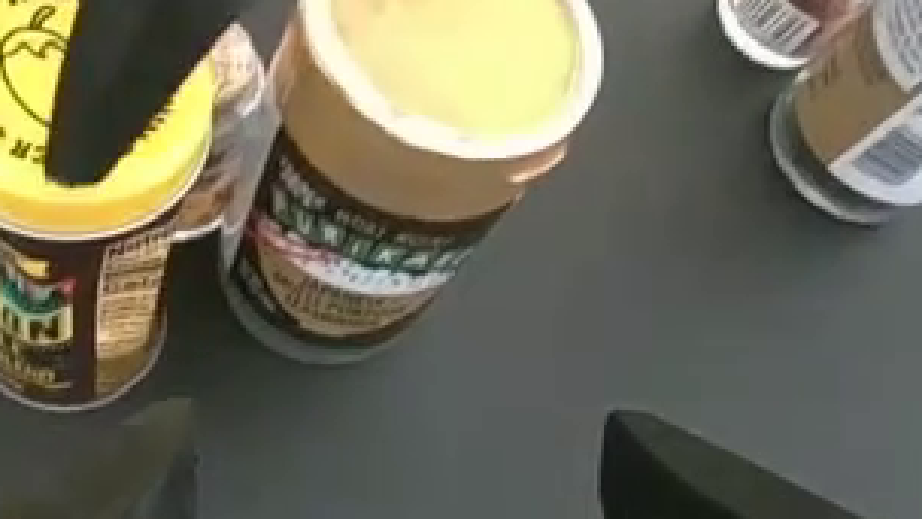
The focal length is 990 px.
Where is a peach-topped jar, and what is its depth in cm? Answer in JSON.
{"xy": [401, 132], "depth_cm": 16.9}
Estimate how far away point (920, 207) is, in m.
0.34
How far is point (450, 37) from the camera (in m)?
0.18
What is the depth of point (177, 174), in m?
0.16
